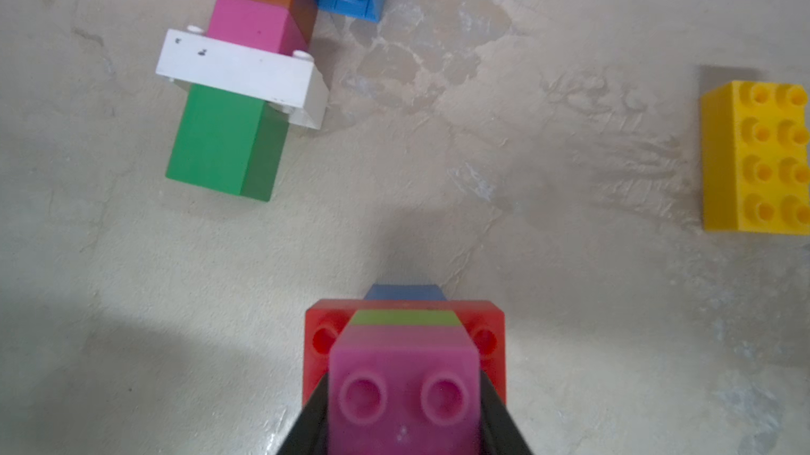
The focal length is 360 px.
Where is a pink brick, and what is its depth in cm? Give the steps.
Pixel: (405, 385)
Endpoints: (328, 419), (479, 419)
Span in the image = 479 − 328 = 151 px
Real span ≈ 2.9 cm
Depth = focal length × real span ÷ span in the image = 360 × 2.9 ÷ 151 = 6.9 cm
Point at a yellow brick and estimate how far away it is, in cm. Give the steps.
Pixel: (756, 173)
Endpoints: (755, 82), (759, 231)
Span in the image = √((759 − 755)² + (231 − 82)²) = 149 px
Real span ≈ 6.3 cm
Depth = focal length × real span ÷ span in the image = 360 × 6.3 ÷ 149 = 15.2 cm
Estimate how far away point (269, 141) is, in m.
0.162
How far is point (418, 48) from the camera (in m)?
0.187
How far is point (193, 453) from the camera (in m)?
0.166
